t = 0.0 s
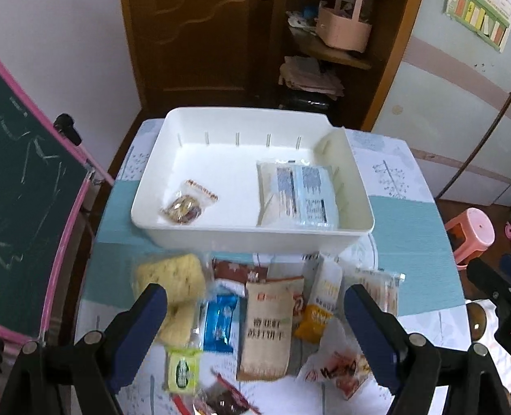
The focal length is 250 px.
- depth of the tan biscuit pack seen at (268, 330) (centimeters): 28
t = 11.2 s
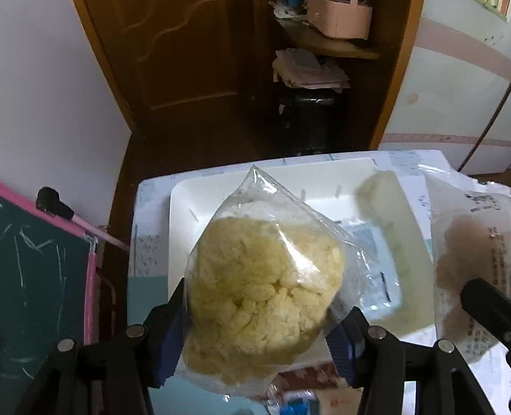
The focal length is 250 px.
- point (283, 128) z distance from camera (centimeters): 127
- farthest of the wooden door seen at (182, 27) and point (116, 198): point (116, 198)
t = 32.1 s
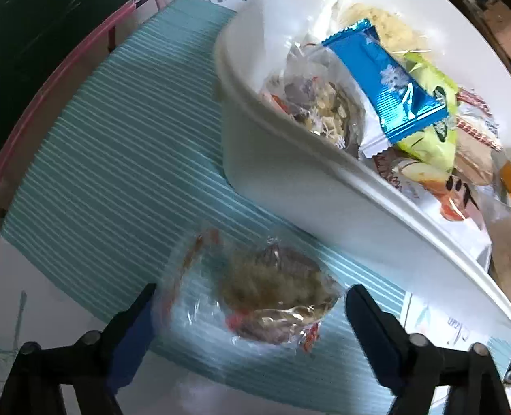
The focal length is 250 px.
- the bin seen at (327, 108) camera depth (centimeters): 11
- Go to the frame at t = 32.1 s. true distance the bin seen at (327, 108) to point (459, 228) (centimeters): 8
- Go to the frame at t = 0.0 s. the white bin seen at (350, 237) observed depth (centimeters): 31
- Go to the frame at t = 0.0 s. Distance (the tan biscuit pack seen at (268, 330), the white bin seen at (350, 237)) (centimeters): 16
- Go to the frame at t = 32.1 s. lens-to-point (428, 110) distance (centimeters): 9
